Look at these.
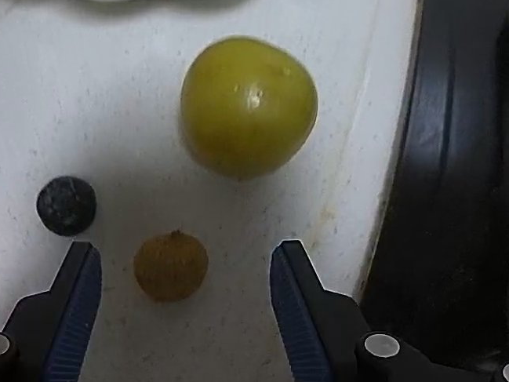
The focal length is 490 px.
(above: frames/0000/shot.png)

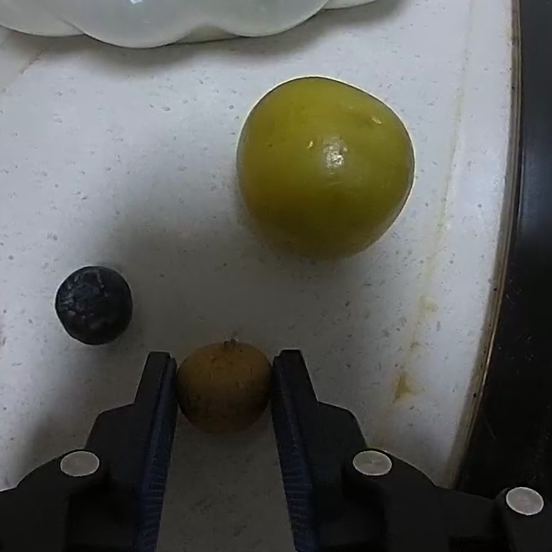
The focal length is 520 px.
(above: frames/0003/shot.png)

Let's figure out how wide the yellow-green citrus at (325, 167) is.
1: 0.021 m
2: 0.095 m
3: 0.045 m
3
